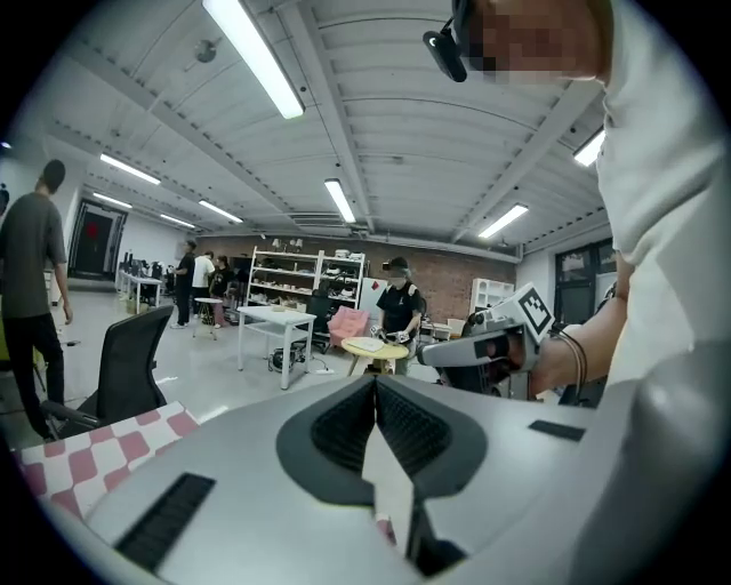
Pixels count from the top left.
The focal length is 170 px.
distance camera the round table located at (377, 349)
Answer in a sentence.
It's roughly 4.4ft from the lens.
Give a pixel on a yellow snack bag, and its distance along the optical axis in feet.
I don't see the yellow snack bag anywhere in the frame.
Tell which is farther away: point (391, 134) or point (384, 168). Answer in a sentence.
Point (384, 168) is deeper.
What depth would a depth sensor at the camera report for point (289, 385)? Answer in a sentence.
I'd say 5.7ft.
